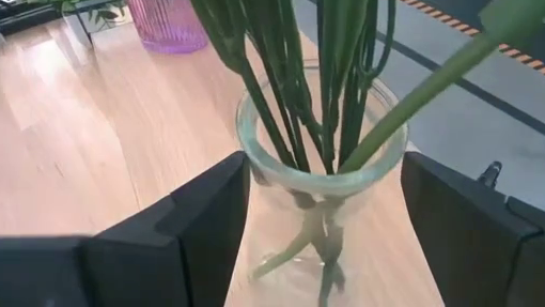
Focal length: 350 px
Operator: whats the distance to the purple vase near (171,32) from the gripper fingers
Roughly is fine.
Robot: About 27 centimetres from the purple vase near (171,32).
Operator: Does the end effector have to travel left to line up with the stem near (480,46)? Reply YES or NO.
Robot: NO
